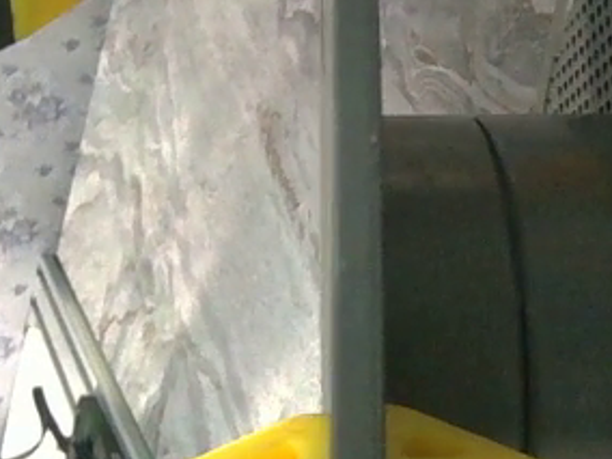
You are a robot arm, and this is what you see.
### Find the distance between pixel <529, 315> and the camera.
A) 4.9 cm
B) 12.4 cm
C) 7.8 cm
B) 12.4 cm

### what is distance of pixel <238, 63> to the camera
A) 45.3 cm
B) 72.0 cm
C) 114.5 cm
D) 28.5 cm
A) 45.3 cm

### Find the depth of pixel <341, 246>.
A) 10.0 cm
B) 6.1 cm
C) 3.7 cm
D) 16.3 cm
B) 6.1 cm

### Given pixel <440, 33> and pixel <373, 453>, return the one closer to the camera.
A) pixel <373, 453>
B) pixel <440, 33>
A) pixel <373, 453>

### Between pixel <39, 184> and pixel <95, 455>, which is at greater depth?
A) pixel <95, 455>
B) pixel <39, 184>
B) pixel <39, 184>

